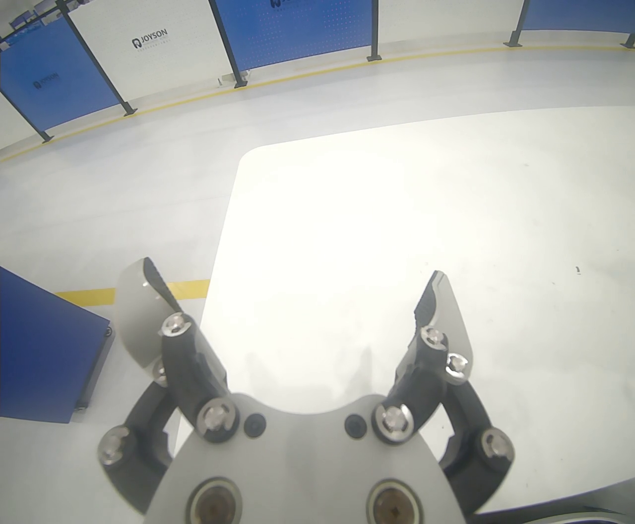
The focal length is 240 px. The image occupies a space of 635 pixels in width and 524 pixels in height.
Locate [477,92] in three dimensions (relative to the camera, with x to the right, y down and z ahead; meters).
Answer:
(1.369, -1.377, 1.813)

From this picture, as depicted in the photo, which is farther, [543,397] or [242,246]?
[242,246]

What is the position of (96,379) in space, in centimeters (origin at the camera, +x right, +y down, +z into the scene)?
(-99.2, 55.1, 104.6)

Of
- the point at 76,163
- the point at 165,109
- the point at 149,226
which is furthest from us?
the point at 165,109

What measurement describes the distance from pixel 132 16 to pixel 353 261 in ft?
11.784

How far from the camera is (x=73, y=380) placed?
3.037ft

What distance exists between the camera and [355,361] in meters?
0.255

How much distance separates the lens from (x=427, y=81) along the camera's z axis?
203.5 centimetres

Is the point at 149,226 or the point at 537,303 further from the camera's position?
the point at 149,226

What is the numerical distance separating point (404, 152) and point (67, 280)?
1957 mm

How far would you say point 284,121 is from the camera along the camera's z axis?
80.15 inches

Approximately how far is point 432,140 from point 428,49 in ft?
9.975

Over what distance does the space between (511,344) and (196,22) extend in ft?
11.403

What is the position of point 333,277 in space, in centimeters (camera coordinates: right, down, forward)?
(3.3, 2.0, 31.9)

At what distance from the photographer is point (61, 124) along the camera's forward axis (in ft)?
10.209

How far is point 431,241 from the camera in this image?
326 millimetres

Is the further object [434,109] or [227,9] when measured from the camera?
[227,9]

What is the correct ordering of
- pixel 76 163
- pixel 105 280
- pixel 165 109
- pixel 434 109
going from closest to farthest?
pixel 105 280 < pixel 434 109 < pixel 76 163 < pixel 165 109

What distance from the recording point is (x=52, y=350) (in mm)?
829

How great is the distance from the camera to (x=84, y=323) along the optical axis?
963mm

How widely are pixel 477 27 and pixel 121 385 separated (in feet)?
13.522

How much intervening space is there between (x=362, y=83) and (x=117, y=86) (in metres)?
2.981

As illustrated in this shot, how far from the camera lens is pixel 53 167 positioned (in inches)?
98.19
